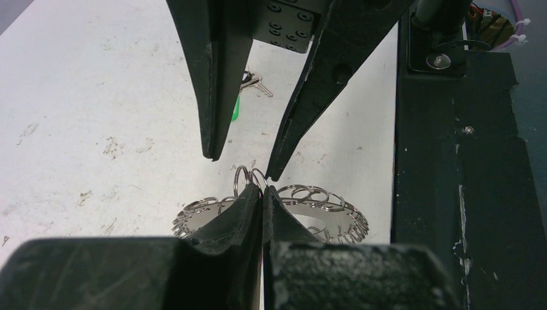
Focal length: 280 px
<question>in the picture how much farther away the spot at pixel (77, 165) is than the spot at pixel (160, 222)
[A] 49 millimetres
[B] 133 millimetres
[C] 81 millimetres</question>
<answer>A</answer>
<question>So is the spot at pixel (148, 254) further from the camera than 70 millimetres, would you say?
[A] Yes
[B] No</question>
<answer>B</answer>
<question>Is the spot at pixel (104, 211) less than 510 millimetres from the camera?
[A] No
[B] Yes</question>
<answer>B</answer>
